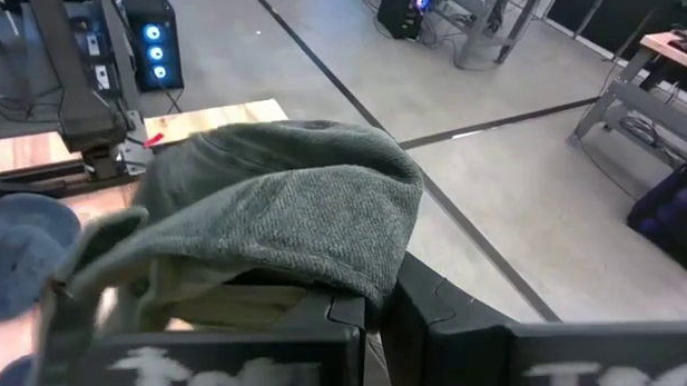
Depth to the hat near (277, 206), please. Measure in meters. approximately 0.087 meters
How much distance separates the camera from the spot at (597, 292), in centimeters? approximately 184.4 centimeters
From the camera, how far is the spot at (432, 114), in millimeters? approximately 2691 millimeters
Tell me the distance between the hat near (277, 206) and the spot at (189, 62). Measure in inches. approximately 110.6 inches
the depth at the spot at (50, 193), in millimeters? approximately 609 millimeters
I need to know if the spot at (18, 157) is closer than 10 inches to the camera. no
